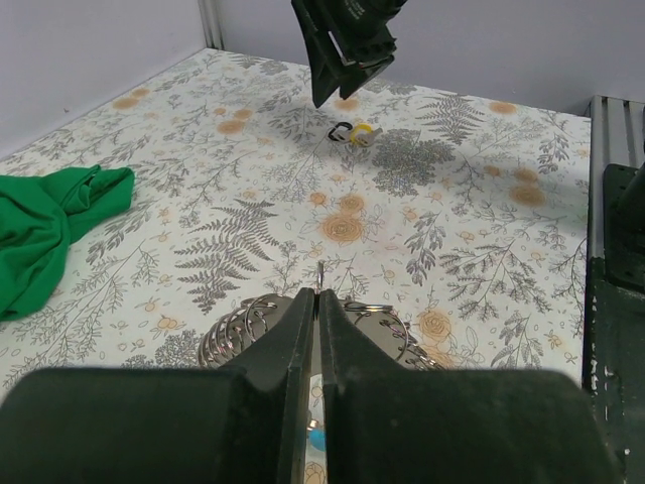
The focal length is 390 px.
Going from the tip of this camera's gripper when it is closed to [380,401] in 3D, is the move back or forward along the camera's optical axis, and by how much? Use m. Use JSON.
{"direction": "back", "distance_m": 0.116}

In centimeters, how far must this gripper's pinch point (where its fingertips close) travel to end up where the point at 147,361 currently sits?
22.2

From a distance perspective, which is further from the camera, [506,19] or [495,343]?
[506,19]

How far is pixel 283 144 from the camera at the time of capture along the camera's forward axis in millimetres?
527

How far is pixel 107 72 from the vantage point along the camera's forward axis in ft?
2.11

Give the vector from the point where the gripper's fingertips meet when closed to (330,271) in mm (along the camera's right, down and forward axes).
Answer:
(9, 5, 223)

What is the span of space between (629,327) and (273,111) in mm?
508

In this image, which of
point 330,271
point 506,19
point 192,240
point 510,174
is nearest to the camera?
point 330,271

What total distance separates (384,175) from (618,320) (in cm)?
27.4

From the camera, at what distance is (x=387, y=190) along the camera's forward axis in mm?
457

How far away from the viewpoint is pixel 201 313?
1.119ft

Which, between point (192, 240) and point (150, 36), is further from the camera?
point (150, 36)

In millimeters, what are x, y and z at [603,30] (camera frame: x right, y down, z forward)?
(402, -312, 560)

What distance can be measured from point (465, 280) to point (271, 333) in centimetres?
29.8

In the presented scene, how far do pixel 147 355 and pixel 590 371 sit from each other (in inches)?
13.64

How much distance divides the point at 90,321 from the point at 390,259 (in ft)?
0.90

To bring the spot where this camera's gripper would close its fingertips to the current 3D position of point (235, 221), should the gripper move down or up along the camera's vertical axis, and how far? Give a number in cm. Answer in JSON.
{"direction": "up", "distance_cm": 4.6}

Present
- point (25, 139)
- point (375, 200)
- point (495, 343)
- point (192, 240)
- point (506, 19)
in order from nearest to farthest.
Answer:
1. point (495, 343)
2. point (192, 240)
3. point (375, 200)
4. point (25, 139)
5. point (506, 19)

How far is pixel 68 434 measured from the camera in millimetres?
31

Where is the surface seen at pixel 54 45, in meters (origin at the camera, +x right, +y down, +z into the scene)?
(-0.391, -0.291, 0.561)

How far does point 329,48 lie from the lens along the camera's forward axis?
0.41 meters

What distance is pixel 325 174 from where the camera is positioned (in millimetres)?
479

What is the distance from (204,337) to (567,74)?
0.66 m

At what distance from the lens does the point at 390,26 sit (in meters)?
0.67

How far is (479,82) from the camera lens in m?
0.67

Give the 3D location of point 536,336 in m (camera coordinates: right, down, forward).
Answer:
(0.174, 0.073, 0.319)

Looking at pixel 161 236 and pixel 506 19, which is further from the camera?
pixel 506 19
